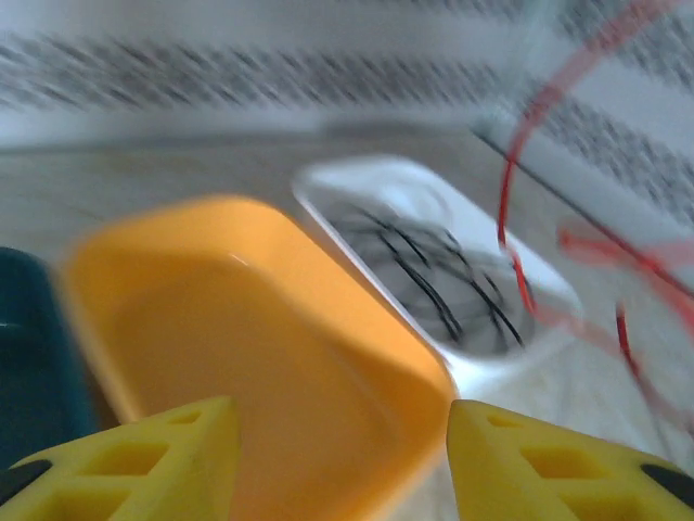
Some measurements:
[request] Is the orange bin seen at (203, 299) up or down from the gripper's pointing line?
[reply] Down
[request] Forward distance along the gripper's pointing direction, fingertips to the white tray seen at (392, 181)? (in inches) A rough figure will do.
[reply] 15 in
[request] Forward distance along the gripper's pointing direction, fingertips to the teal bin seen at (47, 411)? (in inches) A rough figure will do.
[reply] 5 in
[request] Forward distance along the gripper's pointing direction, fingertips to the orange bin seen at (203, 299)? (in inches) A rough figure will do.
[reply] 9 in
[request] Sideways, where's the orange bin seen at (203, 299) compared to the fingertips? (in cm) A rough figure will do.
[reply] Left: 11 cm
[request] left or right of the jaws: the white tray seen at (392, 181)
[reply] Right
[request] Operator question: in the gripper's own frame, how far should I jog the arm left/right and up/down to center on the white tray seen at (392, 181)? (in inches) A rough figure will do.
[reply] Right: 2 in and down: 2 in
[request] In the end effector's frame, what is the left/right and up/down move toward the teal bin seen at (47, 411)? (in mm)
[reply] Left: 175 mm and down: 116 mm
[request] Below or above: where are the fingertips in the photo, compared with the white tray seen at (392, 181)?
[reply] Below
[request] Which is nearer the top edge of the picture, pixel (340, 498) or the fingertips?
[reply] The fingertips
